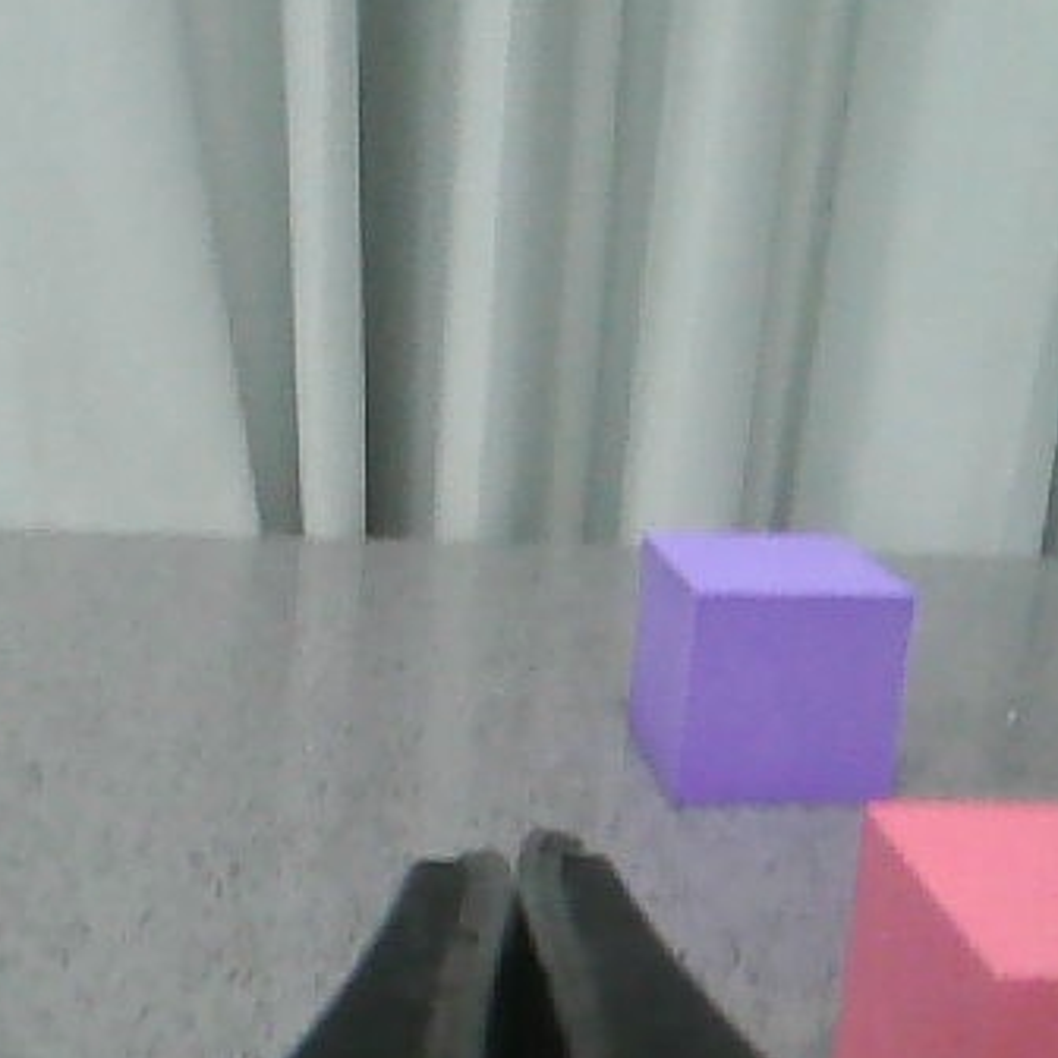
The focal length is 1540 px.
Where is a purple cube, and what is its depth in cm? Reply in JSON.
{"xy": [773, 637], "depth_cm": 40.7}
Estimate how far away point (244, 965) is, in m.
0.328
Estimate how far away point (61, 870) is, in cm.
36.3
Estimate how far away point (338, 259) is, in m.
0.638
